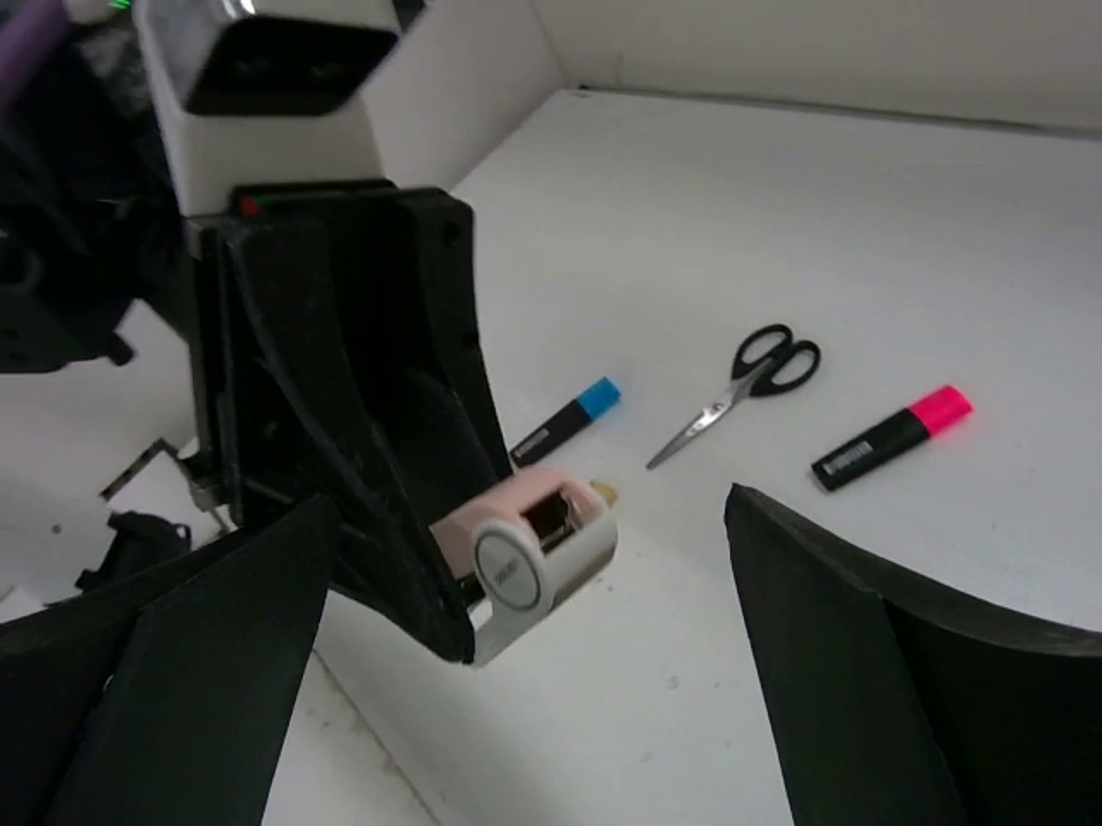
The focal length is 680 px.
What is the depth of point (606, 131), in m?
0.832
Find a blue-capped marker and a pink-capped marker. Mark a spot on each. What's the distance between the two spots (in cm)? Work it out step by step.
Blue-capped marker: pixel (598, 400), depth ≈ 56.2 cm
Pink-capped marker: pixel (942, 408), depth ≈ 43.6 cm
Offset in the image plane ≈ 21.5 cm
Depth offset = 56.2 − 43.6 = 12.6 cm
Straight-line distance = √(offset in the image plane² + depth offset²) = √(21.5² + 12.6²) = 24.9 cm
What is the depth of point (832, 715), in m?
0.093
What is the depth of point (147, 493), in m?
0.764
